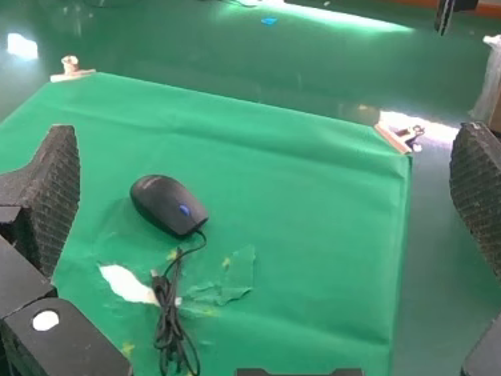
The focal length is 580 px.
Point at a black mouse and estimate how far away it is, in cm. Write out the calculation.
Position in the image: (167, 204)
Endpoints: (137, 180), (200, 229)
Span in pixels = sqrt((200 - 137)^2 + (229 - 180)^2) = 80 px
Real span: about 9.8 cm
Depth = focal length * real span / span in pixels = 580 * 9.8 / 80 = 71.0 cm
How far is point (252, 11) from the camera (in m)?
2.67
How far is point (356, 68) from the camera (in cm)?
231.4
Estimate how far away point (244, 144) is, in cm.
80.8
